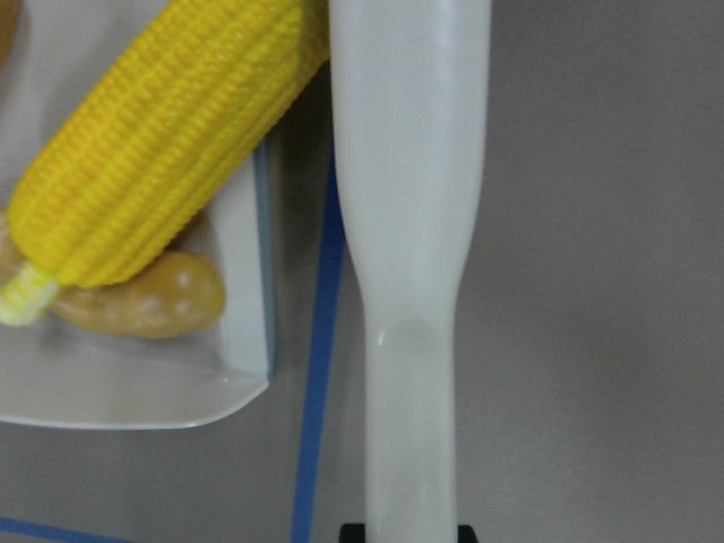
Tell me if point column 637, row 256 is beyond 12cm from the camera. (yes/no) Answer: yes
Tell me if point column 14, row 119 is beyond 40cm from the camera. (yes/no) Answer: no
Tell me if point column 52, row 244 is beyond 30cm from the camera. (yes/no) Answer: no
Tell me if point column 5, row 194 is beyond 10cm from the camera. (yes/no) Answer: yes
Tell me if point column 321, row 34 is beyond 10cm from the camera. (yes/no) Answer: yes
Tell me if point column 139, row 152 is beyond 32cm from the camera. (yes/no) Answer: no
